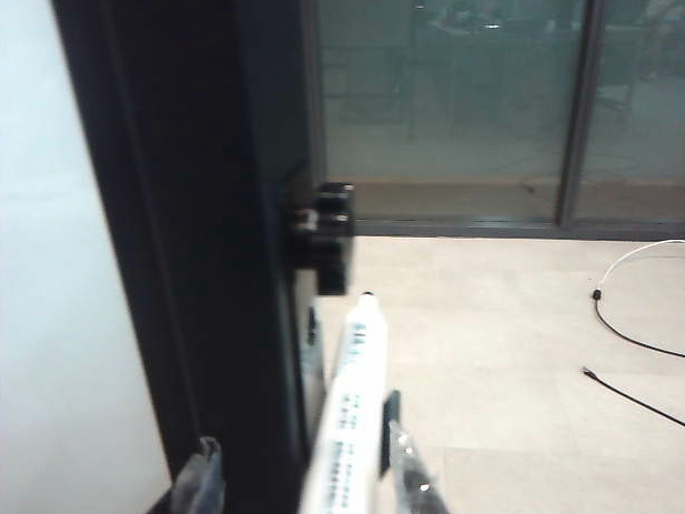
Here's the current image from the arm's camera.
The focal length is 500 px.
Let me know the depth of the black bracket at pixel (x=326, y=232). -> Maybe 0.3 feet.
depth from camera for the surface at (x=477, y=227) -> 6.9 feet, roughly.
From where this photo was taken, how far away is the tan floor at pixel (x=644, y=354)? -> The tan floor at pixel (x=644, y=354) sits about 4.8 feet away.
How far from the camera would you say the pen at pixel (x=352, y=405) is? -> I'd say 0.4 feet.
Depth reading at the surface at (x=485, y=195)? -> Depth: 6.8 feet.
